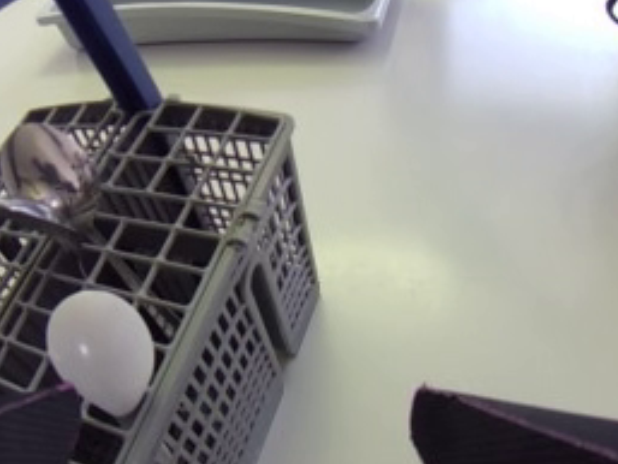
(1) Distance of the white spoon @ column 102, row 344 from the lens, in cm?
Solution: 13 cm
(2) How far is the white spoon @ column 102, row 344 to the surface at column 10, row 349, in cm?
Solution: 6 cm
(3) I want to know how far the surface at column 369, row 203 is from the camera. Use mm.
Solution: 340 mm
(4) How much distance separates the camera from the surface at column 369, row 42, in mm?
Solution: 456 mm
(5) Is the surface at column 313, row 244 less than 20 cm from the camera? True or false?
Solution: False
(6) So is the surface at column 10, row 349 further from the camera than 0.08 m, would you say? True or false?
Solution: True
